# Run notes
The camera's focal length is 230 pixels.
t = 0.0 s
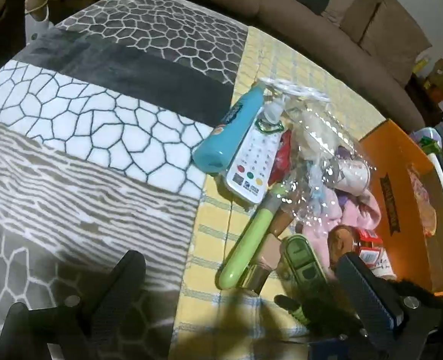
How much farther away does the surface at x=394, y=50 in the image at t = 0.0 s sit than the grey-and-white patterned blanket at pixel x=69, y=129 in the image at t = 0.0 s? My estimate is 0.899 m.
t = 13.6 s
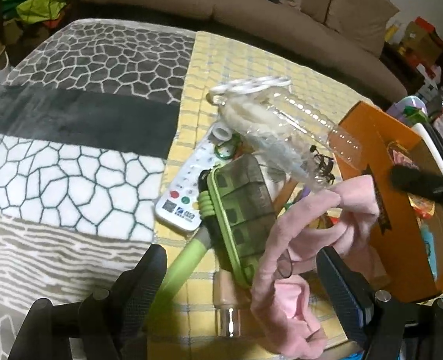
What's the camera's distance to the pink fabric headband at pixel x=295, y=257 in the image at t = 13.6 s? 0.183 m.
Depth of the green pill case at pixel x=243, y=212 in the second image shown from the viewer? The depth is 0.186 m.
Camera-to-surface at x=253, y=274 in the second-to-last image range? About 0.187 m from the camera.
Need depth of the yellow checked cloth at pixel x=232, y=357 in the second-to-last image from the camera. Roughly 0.157 m from the viewpoint.
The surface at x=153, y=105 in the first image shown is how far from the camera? That's 0.251 m.
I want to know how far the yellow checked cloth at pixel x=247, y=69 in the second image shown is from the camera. 0.416 m.
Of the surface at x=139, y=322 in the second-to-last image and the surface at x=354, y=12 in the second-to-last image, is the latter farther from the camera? yes
